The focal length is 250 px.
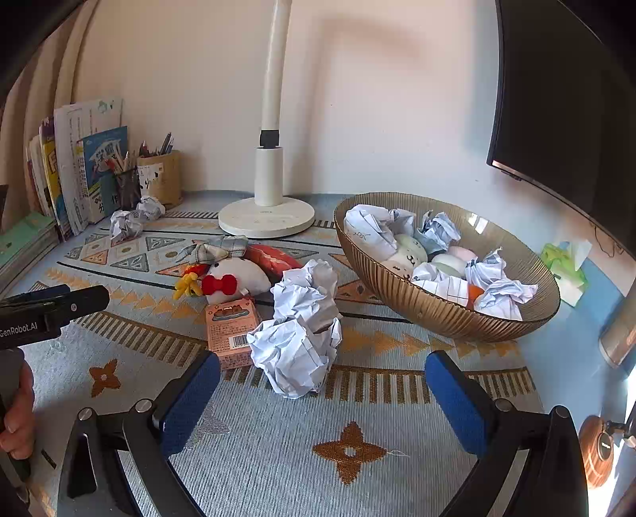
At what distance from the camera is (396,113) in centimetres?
34.7

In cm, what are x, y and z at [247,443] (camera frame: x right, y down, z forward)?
(-4.6, 10.0, 12.2)

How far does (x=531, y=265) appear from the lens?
223 millimetres

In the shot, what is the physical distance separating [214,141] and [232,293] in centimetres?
39.2

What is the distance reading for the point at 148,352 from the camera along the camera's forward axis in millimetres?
163

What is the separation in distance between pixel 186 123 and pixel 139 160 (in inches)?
5.01

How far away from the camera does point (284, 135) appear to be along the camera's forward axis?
0.394 m

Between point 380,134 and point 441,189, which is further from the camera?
point 441,189

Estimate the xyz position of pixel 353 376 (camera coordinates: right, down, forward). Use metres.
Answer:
(0.024, 0.070, 0.172)

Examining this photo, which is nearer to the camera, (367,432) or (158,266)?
(367,432)

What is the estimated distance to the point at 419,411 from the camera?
0.148m

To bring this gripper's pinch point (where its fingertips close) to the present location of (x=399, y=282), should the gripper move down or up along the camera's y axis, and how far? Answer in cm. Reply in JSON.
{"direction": "up", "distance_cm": 3.6}

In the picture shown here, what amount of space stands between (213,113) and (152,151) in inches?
7.43

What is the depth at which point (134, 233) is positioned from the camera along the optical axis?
31.7cm

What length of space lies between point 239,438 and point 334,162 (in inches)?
17.38

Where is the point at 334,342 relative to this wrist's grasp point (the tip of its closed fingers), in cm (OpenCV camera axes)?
(0.8, 0.3, 2.7)

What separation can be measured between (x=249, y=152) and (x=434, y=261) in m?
0.388

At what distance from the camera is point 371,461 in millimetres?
119

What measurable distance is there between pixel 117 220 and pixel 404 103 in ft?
1.722

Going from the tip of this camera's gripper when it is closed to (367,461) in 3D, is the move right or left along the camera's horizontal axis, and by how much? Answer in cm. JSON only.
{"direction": "right", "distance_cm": 2.7}

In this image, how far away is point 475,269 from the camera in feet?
0.791

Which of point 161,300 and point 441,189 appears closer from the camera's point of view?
point 161,300

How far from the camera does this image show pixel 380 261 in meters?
0.237

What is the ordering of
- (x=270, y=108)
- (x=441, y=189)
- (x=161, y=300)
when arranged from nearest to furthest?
(x=161, y=300)
(x=270, y=108)
(x=441, y=189)

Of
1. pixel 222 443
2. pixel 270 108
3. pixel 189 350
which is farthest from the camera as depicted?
pixel 270 108

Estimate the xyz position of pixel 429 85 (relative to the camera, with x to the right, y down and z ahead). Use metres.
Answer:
(0.193, -0.352, 0.300)

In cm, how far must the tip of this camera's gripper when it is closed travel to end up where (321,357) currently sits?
1.4
